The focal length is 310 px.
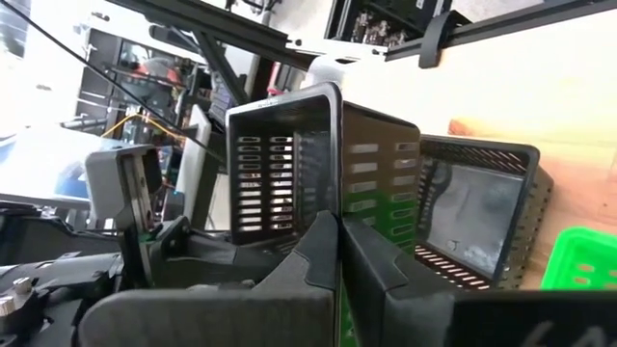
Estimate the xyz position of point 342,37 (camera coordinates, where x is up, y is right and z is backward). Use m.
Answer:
(0.227, 0.051, -0.506)

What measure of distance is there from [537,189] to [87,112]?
14.112ft

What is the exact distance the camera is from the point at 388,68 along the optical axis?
1.307 ft

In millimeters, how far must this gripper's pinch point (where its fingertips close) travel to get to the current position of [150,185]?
128

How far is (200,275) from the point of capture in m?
0.178

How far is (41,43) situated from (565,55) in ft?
15.430

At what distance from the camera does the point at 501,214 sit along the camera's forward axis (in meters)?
0.240

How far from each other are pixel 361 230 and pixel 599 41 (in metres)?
0.235

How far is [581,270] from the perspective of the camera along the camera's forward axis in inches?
6.09

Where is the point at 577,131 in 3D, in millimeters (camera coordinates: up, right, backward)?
(30, 179, -207)

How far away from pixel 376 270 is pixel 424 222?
0.258 metres

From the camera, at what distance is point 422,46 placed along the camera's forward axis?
0.344 m

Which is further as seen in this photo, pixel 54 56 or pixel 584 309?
pixel 54 56

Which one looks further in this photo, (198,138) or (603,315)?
(198,138)

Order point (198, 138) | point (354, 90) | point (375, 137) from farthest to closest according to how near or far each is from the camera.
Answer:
point (198, 138), point (354, 90), point (375, 137)

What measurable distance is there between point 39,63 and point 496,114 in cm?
463.8

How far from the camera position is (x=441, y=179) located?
0.973 ft

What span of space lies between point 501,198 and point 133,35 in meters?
4.355

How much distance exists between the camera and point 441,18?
0.329m

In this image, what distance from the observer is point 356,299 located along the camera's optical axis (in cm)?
8.2

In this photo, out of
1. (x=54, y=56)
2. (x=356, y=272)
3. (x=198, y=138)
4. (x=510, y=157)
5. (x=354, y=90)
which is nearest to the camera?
(x=356, y=272)

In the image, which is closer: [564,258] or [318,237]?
[318,237]

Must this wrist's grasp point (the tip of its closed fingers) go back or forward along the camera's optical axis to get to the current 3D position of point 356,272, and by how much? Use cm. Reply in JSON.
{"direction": "back", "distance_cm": 2.9}

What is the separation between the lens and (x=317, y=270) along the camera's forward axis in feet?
0.216

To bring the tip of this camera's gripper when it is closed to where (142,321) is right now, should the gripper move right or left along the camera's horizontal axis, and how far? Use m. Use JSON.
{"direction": "left", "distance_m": 0.030}

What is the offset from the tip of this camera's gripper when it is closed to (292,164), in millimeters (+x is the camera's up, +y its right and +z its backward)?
(27, -22, -88)

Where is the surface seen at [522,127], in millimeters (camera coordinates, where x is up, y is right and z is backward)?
(38, 163, -240)
